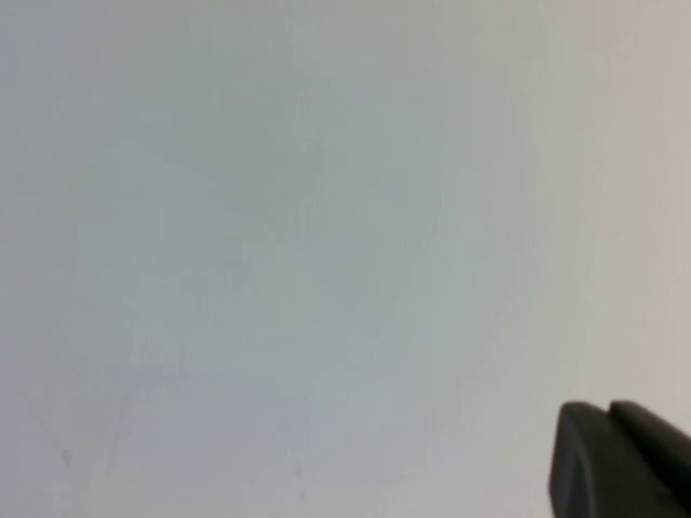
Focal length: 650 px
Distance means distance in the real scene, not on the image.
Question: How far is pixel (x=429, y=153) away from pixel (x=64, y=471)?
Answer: 43.6 centimetres.

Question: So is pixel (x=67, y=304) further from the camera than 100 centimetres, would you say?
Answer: No.

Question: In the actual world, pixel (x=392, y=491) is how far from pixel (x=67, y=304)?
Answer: 34.0 centimetres.

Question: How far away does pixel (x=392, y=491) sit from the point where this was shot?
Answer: 60.6 centimetres.

